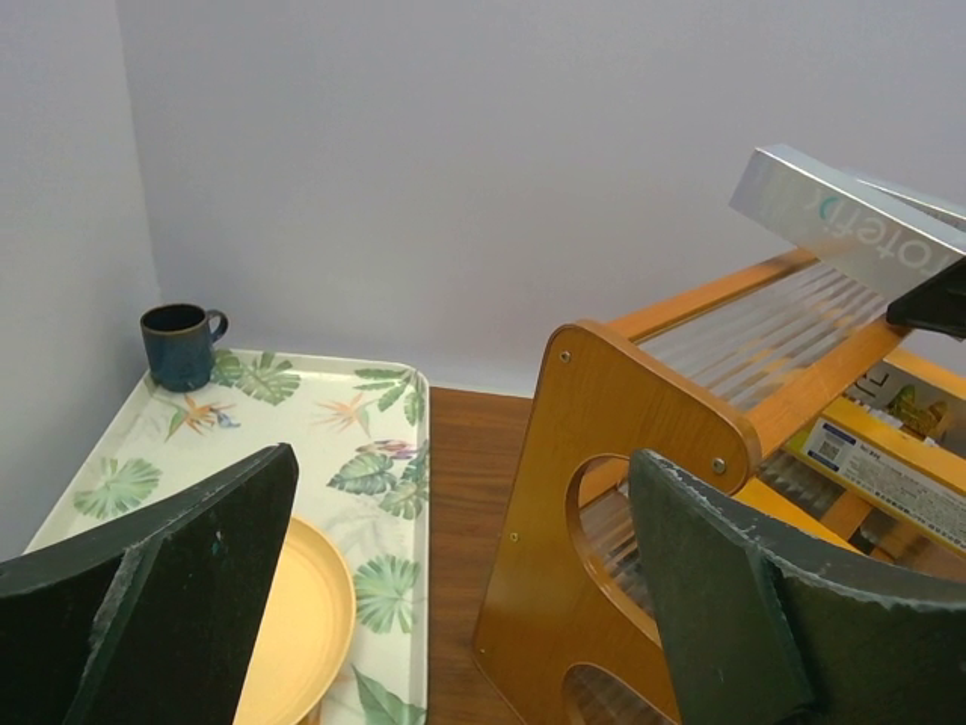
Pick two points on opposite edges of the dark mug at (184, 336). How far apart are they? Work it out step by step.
Real size ~ 9.4 cm
Edges: (184, 304), (184, 391)
Size in pixels = 391 - 304 = 87 px
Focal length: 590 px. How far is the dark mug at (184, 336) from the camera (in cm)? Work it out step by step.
Depth = focal length * real size / size in pixels = 590 * 9.4 / 87 = 63.7 cm
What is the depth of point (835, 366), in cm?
30.7
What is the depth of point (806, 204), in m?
0.374
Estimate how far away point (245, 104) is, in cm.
57.7
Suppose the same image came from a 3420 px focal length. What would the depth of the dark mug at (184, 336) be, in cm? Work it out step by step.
Depth = focal length * real size / size in pixels = 3420 * 9.4 / 87 = 369.5 cm
